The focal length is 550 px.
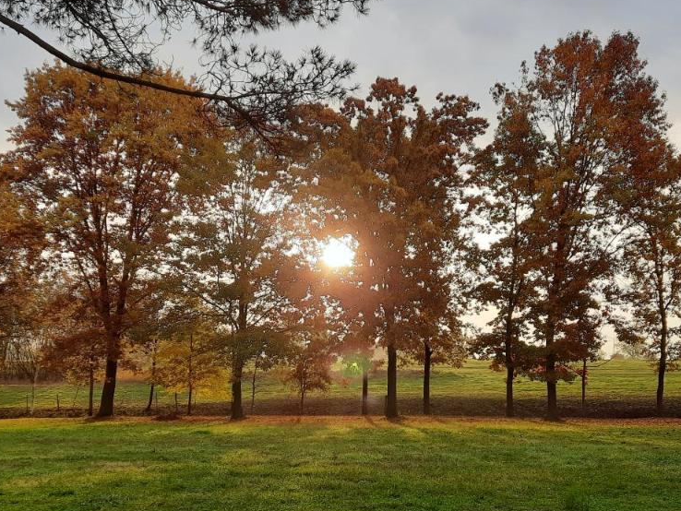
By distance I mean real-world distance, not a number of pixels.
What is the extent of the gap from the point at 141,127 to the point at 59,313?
910 cm

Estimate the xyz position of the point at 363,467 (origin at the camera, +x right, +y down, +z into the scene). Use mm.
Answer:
(462, 4392, 11052)

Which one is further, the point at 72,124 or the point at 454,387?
the point at 454,387

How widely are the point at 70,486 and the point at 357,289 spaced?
49.5 feet

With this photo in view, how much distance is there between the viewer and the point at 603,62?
80.1 feet

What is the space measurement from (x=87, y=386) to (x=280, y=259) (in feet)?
101

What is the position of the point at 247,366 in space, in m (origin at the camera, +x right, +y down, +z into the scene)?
(-4.09, 4.95, 24.08)

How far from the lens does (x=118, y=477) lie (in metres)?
10.1

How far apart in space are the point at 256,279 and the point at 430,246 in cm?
760

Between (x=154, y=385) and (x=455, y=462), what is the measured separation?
20.4 m

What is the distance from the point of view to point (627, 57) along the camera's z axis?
24.9 m

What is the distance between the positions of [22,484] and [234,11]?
28.2ft

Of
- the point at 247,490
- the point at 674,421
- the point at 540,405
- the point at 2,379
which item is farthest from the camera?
the point at 2,379

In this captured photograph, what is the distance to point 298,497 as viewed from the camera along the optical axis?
27.7 ft

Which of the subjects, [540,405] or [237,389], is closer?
[237,389]

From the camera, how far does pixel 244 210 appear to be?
80.9 feet

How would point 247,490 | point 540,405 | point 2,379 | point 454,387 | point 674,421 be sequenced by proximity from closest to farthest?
point 247,490 < point 674,421 < point 540,405 < point 454,387 < point 2,379

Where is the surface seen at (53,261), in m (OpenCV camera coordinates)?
(-12.61, 0.35, 24.63)

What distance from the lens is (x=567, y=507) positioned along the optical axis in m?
7.76

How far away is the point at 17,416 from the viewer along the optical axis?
30.2 meters

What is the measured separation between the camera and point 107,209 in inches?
960

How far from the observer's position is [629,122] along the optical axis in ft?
77.6

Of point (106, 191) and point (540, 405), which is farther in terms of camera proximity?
point (540, 405)
